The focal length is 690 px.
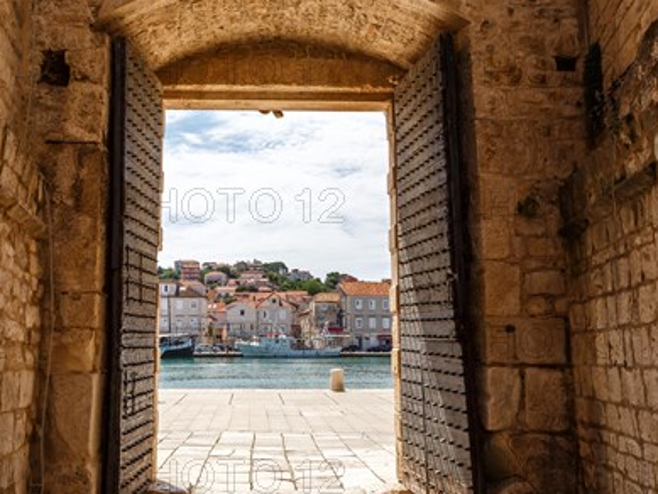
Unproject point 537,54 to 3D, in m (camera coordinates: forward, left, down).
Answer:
(5.11, -1.49, -1.38)

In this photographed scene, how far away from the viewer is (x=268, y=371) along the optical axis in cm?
5040

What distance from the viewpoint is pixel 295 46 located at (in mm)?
6054

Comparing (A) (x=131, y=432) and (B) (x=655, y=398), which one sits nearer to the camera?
(B) (x=655, y=398)

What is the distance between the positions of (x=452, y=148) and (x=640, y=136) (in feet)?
5.05

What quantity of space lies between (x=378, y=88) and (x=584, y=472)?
345 centimetres

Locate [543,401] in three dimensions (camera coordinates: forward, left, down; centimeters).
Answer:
(466, -141, 102)

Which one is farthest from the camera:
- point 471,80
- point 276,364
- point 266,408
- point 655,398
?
point 276,364

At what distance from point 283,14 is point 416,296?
250 cm

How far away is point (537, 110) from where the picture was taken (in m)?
5.03

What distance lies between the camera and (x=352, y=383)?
37731mm

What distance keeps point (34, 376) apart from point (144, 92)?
2297mm

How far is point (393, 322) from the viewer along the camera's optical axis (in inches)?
241

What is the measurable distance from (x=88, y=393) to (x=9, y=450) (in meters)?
0.74

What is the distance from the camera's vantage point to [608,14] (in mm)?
4740

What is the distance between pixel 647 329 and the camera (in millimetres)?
3538

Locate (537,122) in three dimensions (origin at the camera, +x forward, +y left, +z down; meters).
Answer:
(5.00, -1.46, -0.88)

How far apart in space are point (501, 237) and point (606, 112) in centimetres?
104

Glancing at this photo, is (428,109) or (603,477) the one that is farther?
(428,109)

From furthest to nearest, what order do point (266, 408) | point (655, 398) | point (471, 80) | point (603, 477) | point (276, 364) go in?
point (276, 364) > point (266, 408) > point (471, 80) > point (603, 477) > point (655, 398)

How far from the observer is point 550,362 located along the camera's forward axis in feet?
15.4

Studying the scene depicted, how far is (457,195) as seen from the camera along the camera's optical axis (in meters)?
4.84
